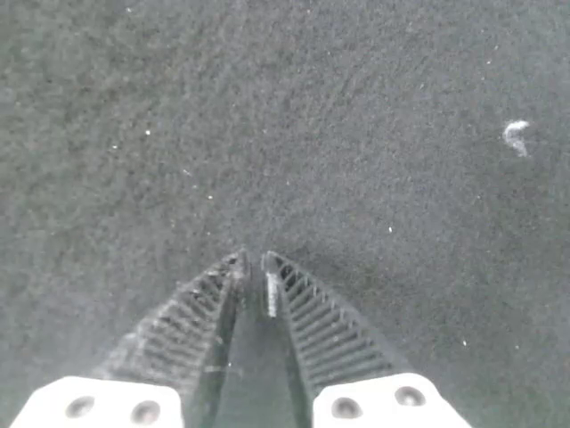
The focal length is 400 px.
Depth reading at point [539, 160]? (in inches)

5.6

Depth reading at point [406, 183]? (in inches)

5.4

Depth reading at point [270, 366]? (in inches)

5.1

Depth reading at point [118, 316]? (in inches)

5.1

Depth reading at point [370, 390]? (in inches)

3.0

Depth reading at point [401, 275]? (in inches)

5.4

What distance is point [96, 35] from the camera at? (in inches)

5.1

Estimate, in the real 3D scene, the distance from point [406, 183] to point [401, 275]. (in inches)

1.2

